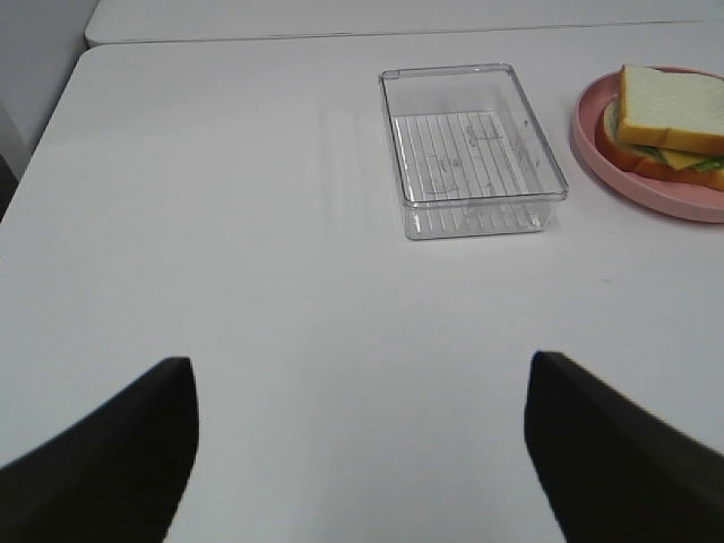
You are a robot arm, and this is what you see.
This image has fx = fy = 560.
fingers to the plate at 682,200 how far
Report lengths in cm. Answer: 44.8 centimetres.
